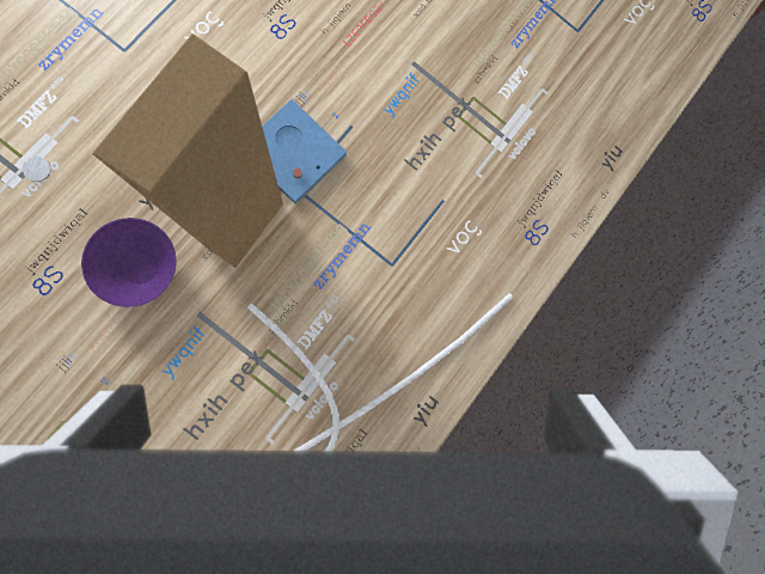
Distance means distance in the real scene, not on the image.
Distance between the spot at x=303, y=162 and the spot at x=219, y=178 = 20.2 cm
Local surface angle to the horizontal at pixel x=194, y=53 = 0°
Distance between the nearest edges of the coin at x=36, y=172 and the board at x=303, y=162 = 17.8 cm
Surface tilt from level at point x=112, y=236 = 52°
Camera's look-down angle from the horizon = 81°
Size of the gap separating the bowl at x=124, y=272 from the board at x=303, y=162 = 10.9 cm
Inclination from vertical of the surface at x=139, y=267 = 90°
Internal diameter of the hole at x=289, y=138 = 2.7 cm
